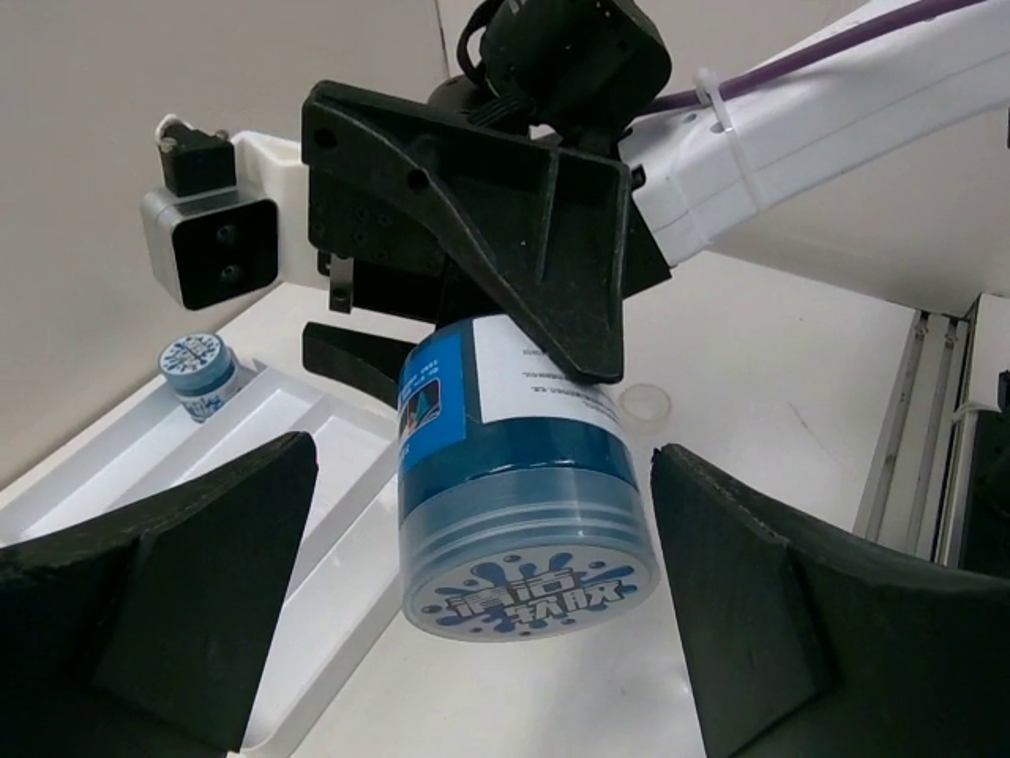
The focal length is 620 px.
So how far away from us is the tilted blue pot in this picture? I need it in centimeters. -> 13.4
How long do you think the tilted blue pot is? I need it in centimeters. -> 8.8
What is the true 3D distance from the tilted blue pot @ x=521, y=521 to the white tray @ x=340, y=458? I need it in centimeters. -> 48.7
How far back from the lens is the white tray? I need it in centimeters. -> 59.2
Planning a pinch grasp on the tilted blue pot: how wide is it? I need it in centimeters. -> 5.9
